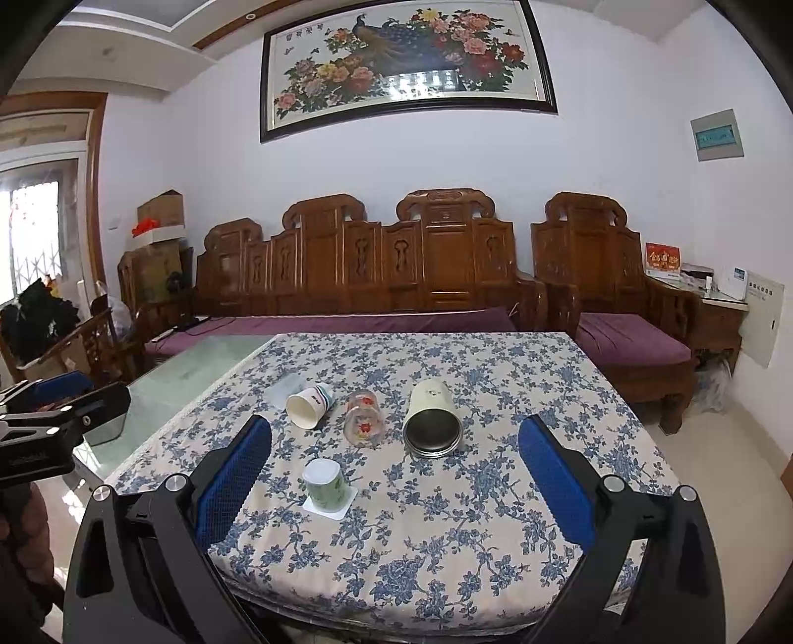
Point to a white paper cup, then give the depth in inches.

(309,404), 20.6 inches

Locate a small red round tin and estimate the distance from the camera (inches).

The camera can't see the small red round tin from here.

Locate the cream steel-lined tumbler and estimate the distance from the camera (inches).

(431,419), 18.6 inches

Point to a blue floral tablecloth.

(496,357)

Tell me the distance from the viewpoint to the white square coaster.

13.8 inches or so.

